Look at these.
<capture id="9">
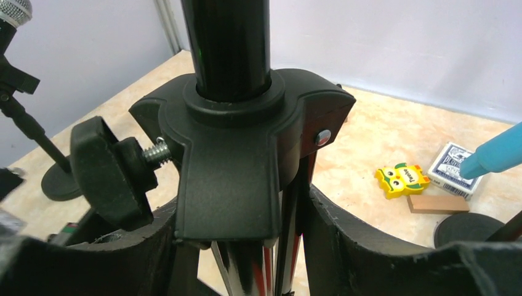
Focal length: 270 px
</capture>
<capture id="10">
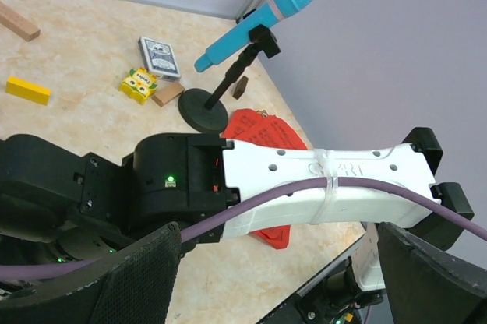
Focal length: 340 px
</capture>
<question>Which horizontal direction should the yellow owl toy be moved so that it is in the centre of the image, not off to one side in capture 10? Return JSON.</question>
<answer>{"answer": "right"}</answer>
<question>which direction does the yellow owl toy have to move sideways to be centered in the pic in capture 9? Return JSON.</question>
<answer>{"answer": "left"}</answer>
